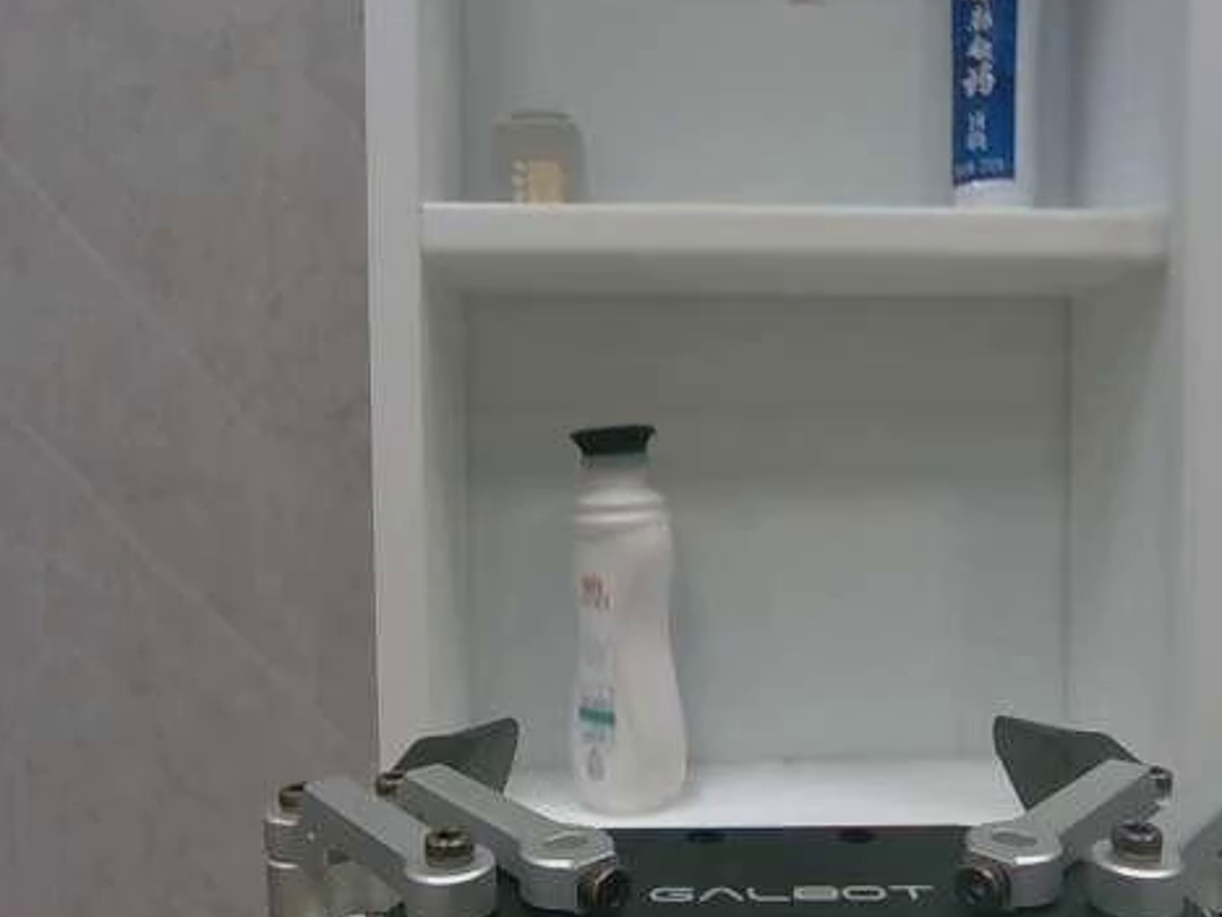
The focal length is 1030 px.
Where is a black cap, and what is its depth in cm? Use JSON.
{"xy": [614, 442], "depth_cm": 37.9}
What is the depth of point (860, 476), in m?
0.451
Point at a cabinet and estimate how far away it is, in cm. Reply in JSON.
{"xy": [779, 246], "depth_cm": 34.9}
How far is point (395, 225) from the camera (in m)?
0.338
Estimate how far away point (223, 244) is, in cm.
43.4
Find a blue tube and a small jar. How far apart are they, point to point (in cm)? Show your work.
Blue tube: at (988, 32), depth ≈ 41.0 cm
Small jar: at (539, 155), depth ≈ 37.7 cm
Difference in the image plane ≈ 18.6 cm
Depth difference = 41.0 - 37.7 = 3.3 cm
Distance = √(difference in the image plane² + depth difference²) = √(18.6² + 3.3²) = 18.9 cm
